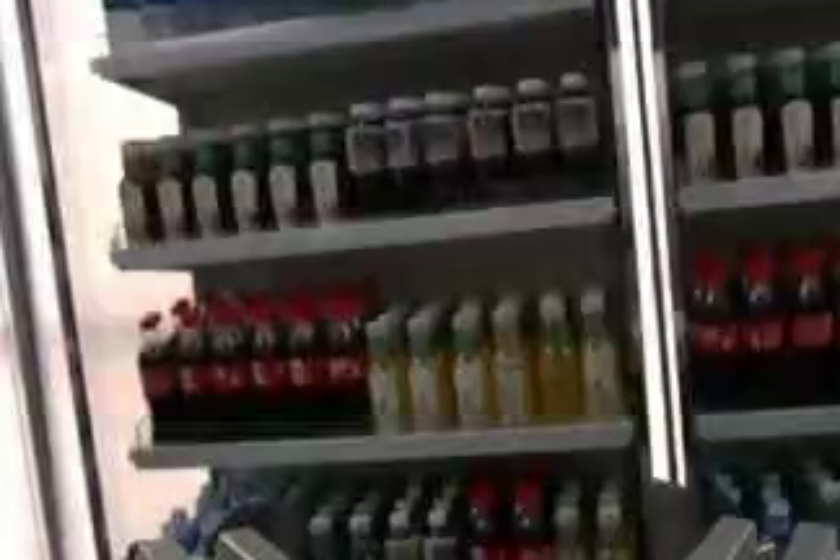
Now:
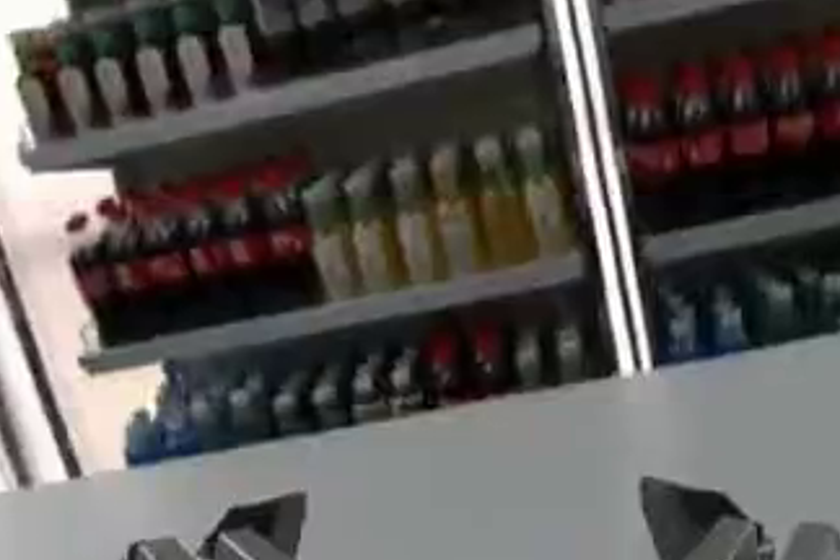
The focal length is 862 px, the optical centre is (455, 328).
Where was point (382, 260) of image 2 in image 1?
[434, 399]
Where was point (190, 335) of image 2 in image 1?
[239, 445]
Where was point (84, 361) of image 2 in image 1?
[133, 455]
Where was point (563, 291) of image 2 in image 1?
[610, 456]
